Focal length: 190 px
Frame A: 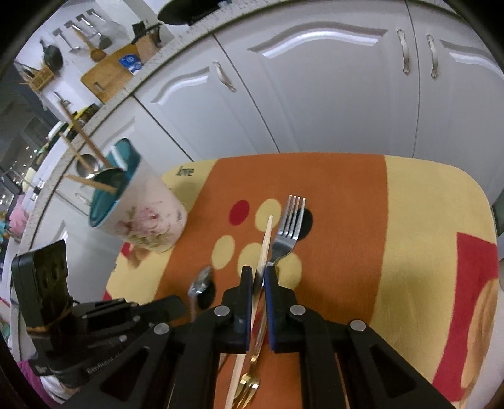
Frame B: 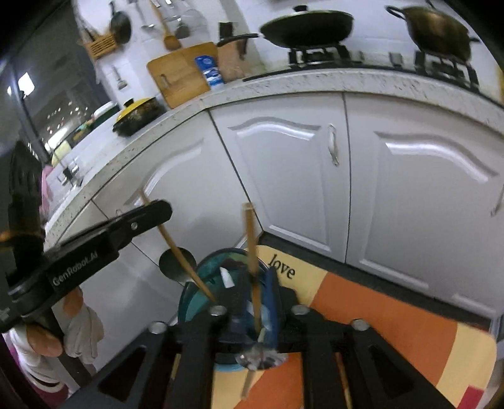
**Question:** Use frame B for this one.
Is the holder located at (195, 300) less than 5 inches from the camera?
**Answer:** No.

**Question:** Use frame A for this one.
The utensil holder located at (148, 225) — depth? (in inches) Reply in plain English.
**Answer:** Somewhere near 8.8 inches.

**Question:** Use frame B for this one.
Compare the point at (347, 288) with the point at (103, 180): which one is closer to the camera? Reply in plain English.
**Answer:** That's the point at (347, 288).

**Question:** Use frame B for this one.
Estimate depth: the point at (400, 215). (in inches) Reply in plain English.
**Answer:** Estimated at 16.2 inches.

